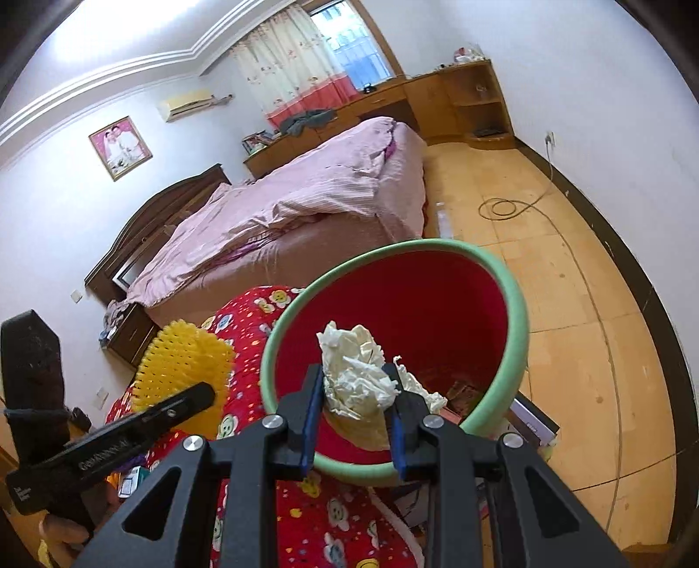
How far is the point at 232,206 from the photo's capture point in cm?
190.0

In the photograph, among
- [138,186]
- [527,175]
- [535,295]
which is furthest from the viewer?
[138,186]

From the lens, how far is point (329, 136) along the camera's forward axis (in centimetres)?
270.9

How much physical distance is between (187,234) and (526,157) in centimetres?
281.4

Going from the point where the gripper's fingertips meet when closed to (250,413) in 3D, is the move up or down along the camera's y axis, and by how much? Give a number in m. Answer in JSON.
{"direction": "down", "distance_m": 0.072}

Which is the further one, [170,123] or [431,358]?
[170,123]

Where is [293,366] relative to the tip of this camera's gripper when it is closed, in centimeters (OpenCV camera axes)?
(-6.4, 3.2, 15.7)

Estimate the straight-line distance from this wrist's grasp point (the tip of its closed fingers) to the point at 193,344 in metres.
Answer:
0.117

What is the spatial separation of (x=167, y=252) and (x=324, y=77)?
266.2 cm

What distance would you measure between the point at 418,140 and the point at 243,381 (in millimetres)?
2319

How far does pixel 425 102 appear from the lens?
209.0cm

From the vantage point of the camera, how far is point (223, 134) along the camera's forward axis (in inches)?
111.62

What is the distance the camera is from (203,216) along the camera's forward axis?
2151 millimetres

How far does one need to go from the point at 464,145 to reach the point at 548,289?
6.754ft

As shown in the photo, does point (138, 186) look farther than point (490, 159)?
Yes

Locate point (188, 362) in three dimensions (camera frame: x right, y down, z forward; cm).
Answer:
(-11.2, 4.1, 15.9)

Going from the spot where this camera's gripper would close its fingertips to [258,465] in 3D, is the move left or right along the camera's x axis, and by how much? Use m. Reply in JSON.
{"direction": "left", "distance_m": 0.025}

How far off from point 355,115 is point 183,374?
10.426 ft

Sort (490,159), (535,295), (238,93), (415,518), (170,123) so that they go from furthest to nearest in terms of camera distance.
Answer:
1. (238,93)
2. (170,123)
3. (490,159)
4. (535,295)
5. (415,518)

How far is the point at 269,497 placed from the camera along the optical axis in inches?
1.97

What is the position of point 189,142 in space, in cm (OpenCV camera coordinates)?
(-193.8, -194.3, 235.7)

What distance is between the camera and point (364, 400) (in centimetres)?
9.7

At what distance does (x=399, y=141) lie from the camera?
1346 millimetres

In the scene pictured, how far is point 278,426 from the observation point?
74mm

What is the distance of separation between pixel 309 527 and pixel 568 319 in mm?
905

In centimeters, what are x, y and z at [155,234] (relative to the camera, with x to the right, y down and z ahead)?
(-182.2, -65.0, 196.4)

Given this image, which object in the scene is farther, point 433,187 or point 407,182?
point 433,187
